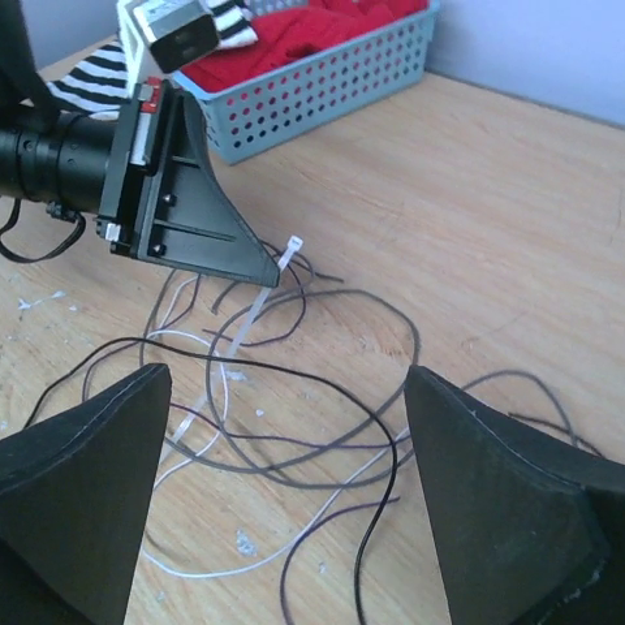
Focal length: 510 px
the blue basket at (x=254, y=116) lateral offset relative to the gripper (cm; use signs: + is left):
4
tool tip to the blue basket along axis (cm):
40
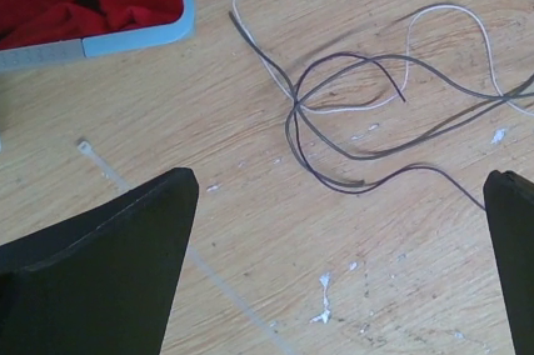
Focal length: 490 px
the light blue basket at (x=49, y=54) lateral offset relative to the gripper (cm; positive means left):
15
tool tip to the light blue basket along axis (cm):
13
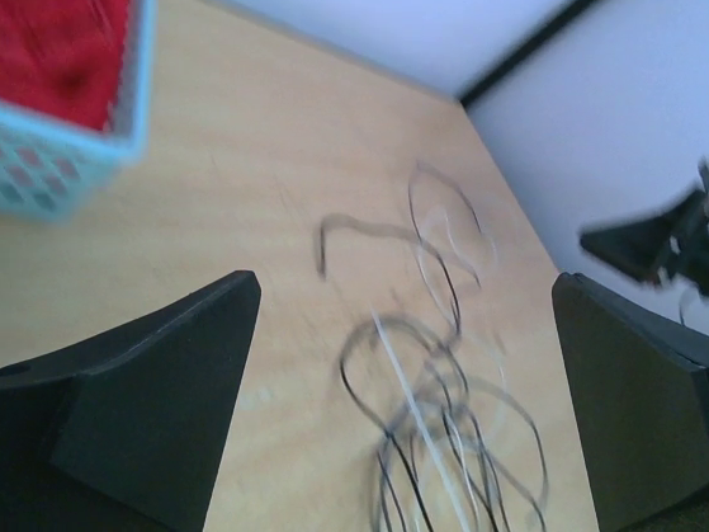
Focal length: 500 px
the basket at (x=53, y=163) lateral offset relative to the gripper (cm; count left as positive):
16
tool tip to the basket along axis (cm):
9
